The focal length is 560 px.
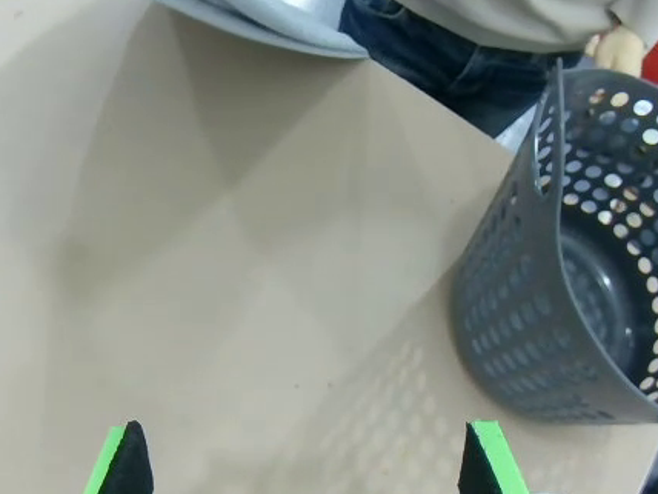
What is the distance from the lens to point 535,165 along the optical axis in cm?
28.8

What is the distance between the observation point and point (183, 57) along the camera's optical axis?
0.534m

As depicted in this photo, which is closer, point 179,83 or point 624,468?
point 624,468

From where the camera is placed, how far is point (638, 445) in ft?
1.461

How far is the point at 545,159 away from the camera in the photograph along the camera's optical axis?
299 mm

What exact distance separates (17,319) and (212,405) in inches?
7.04

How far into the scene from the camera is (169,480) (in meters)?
0.379

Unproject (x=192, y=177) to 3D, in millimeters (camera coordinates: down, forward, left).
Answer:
(-62, 481, 120)

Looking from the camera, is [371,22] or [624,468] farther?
[371,22]

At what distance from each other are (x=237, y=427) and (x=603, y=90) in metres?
0.369

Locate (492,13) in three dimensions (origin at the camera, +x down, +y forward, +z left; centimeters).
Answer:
(-26.1, 56.7, -18.2)

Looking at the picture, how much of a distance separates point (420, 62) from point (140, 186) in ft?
1.334

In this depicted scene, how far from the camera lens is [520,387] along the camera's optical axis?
375 millimetres

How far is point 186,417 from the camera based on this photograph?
401 mm

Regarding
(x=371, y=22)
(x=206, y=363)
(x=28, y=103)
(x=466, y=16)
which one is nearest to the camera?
(x=206, y=363)

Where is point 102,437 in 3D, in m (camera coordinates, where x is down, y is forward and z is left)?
(0.143, 0.383, 0.173)

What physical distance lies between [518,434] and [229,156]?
0.351m

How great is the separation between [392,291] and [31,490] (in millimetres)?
337

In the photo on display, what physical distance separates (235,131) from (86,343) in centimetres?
23.2

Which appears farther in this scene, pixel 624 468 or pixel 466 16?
pixel 466 16

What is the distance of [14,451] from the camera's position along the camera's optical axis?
366 mm

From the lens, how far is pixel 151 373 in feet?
1.344

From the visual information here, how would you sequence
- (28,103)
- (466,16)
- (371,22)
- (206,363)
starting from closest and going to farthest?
(206,363) → (28,103) → (466,16) → (371,22)
